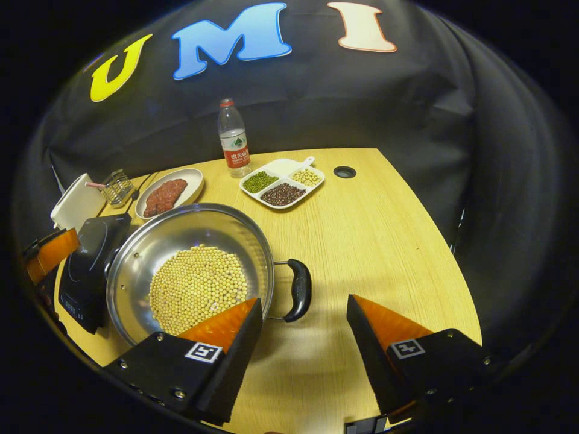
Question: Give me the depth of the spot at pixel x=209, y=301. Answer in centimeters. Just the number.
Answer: 24.3

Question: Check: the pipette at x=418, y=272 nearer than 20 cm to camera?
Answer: no pipette in this image

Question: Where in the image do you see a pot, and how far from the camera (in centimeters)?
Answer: x=190, y=271, 28.2 cm

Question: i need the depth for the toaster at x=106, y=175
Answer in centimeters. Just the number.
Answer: not in the image

